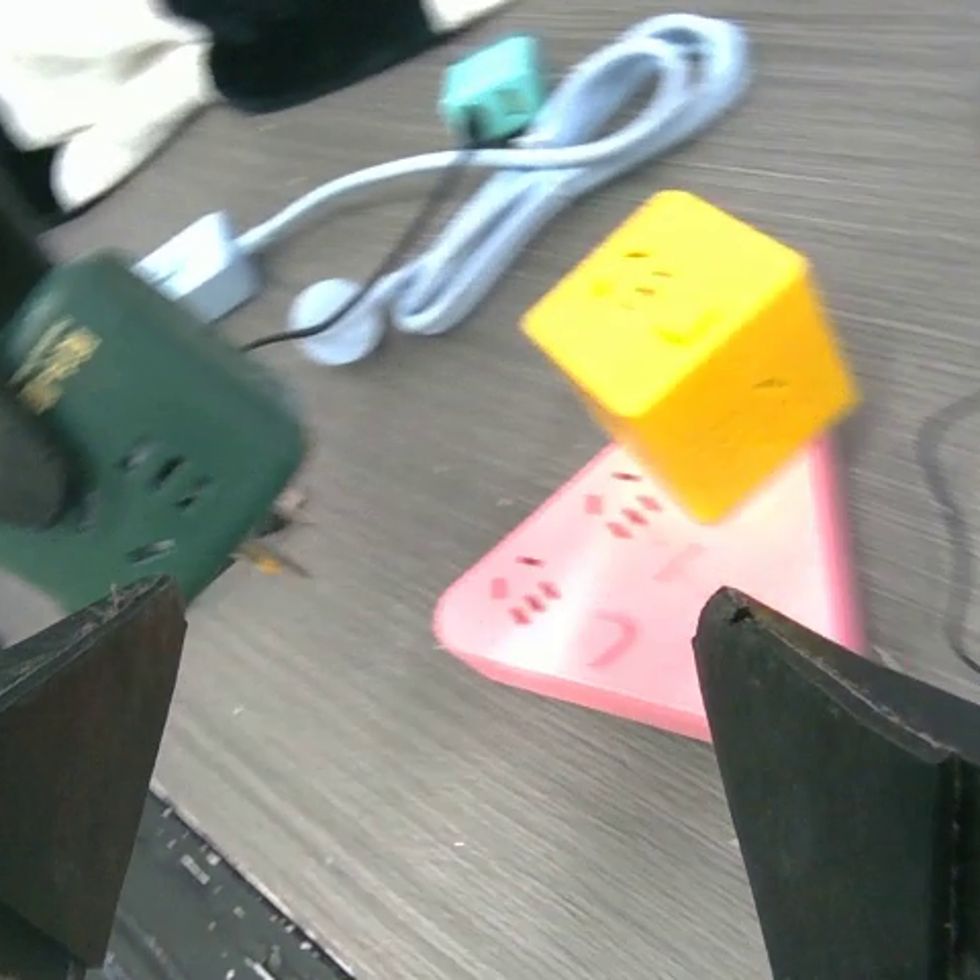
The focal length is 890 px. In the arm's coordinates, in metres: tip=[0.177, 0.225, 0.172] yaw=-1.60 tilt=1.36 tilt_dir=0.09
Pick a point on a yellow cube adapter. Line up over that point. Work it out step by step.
Yellow cube adapter: pixel (682, 327)
Going straight down, the gripper lands at: (682, 754)
Error right in the image ≈ 0.036 m
Error up in the image ≈ 0.086 m
Image right, in the arm's axes = (cos(yaw), sin(yaw)) = (cos(-1.60), sin(-1.60)) = (-0.029, -1.000)
Image up, in the arm's axes = (-sin(yaw), cos(yaw)) = (1.000, -0.029)
Move = error right × image right + error up × image up = 0.036 × (-0.029, -1.000) + 0.086 × (1.000, -0.029) = (0.085, -0.038) m
New position = tip + move = (0.177, 0.225) + (0.085, -0.038) = (0.262, 0.187) m
Length of the move = √(0.085² + (-0.038)²) = 0.093 m
Already lined up (within 0.02 m)? 0.093 ≥ 0.02, so no
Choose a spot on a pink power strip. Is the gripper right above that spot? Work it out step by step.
Pink power strip: pixel (568, 613)
Going straight down, the gripper lands at: (682, 754)
Error right in the image ≈ -0.021 m
Error up in the image ≈ 0.037 m
Image right, in the arm's axes = (cos(yaw), sin(yaw)) = (cos(-1.60), sin(-1.60)) = (-0.029, -1.000)
Image up, in the arm's axes = (-sin(yaw), cos(yaw)) = (1.000, -0.029)
Move = error right × image right + error up × image up = -0.021 × (-0.029, -1.000) + 0.037 × (1.000, -0.029) = (0.038, 0.020) m
New position = tip + move = (0.177, 0.225) + (0.038, 0.020) = (0.215, 0.245) m
Length of the move = √(0.038² + 0.020²) = 0.043 m
Lined up (within 0.02 m)? 0.043 ≥ 0.02, so no
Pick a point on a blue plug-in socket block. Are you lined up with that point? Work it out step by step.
Blue plug-in socket block: pixel (497, 86)
Going straight down, the gripper lands at: (682, 754)
Error right in the image ≈ -0.037 m
Error up in the image ≈ 0.275 m
Image right, in the arm's axes = (cos(yaw), sin(yaw)) = (cos(-1.60), sin(-1.60)) = (-0.029, -1.000)
Image up, in the arm's axes = (-sin(yaw), cos(yaw)) = (1.000, -0.029)
Move = error right × image right + error up × image up = -0.037 × (-0.029, -1.000) + 0.275 × (1.000, -0.029) = (0.276, 0.029) m
New position = tip + move = (0.177, 0.225) + (0.276, 0.029) = (0.453, 0.254) m
Length of the move = √(0.276² + 0.029²) = 0.278 m
Lined up (within 0.02 m)? 0.278 ≥ 0.02, so no
